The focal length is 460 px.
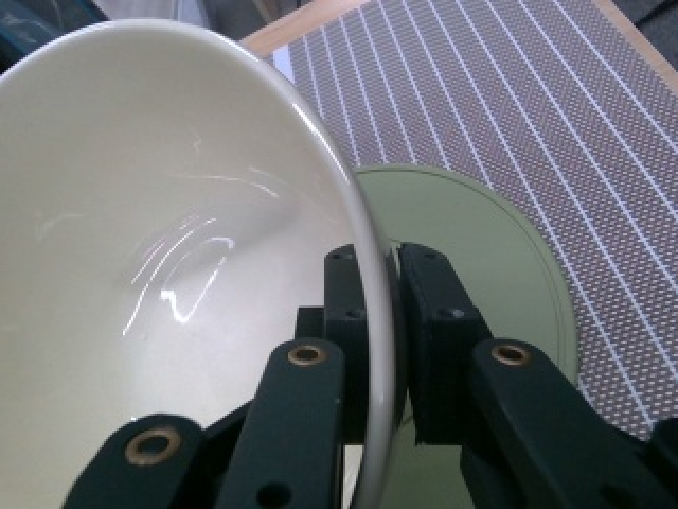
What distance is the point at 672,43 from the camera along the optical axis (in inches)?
37.44

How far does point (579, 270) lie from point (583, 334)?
23mm

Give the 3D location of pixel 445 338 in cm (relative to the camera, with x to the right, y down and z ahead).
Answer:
(1.7, 1.3, 7.3)

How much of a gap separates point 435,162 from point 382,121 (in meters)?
0.042

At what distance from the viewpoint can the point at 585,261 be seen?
0.162m

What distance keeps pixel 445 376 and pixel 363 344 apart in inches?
0.56

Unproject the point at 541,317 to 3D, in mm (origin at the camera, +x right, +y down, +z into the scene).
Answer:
(68, 21, 155)

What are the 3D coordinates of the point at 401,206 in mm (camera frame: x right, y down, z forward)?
(27, -21, 199)

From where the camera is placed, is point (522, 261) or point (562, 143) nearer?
point (522, 261)

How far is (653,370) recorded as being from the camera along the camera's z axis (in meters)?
0.139

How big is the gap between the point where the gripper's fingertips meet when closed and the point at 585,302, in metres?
0.086

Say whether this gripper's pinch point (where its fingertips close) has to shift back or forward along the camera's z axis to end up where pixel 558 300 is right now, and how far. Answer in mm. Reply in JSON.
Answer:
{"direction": "forward", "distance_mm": 43}

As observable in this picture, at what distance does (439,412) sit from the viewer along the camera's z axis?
0.244ft

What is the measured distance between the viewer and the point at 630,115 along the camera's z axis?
180 millimetres

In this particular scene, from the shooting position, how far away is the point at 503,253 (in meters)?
0.170

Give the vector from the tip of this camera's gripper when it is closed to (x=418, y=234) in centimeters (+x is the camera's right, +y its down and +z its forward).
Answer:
(2.3, -1.5, 7.8)

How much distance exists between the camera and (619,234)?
16.1cm

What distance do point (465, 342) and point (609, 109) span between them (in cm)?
16.1

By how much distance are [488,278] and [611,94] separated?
9.7cm

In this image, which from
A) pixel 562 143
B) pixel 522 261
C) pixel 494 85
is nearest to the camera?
pixel 522 261

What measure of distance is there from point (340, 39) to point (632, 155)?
180 mm

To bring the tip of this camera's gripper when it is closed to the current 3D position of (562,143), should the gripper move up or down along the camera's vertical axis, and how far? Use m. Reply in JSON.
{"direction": "up", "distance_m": 0.052}

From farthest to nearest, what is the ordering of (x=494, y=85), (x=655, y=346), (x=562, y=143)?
(x=494, y=85)
(x=562, y=143)
(x=655, y=346)

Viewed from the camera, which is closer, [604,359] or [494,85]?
[604,359]

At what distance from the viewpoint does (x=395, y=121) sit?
22.9 cm

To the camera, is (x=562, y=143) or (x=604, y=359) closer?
(x=604, y=359)

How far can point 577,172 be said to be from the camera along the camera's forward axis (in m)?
0.178
